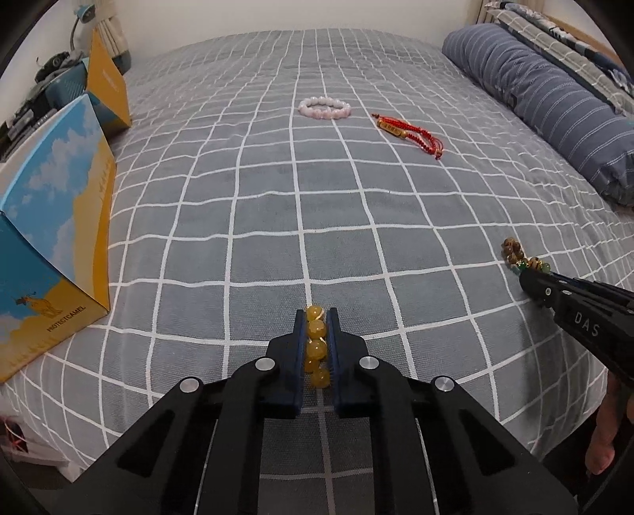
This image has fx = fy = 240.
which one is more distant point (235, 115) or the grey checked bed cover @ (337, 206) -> point (235, 115)
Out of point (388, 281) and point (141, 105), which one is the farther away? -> point (141, 105)
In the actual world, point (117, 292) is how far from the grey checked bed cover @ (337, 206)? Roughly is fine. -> 18 cm
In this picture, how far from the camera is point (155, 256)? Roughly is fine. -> 15 cm
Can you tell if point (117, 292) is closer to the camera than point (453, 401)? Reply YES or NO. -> NO
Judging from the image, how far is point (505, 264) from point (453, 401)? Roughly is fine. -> 15 cm
